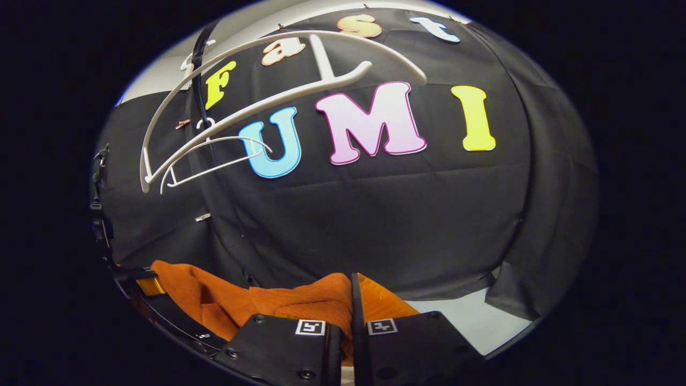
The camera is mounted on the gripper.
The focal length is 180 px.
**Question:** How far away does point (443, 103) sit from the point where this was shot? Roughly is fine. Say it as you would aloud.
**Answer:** four hundred forty millimetres

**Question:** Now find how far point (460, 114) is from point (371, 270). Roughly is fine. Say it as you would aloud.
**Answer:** eight hundred ninety-eight millimetres

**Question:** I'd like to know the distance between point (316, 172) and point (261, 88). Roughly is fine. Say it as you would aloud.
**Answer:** five hundred thirty-two millimetres

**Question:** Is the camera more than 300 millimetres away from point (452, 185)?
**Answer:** yes

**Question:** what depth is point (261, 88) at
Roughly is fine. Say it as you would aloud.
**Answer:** five hundred fifty-four millimetres

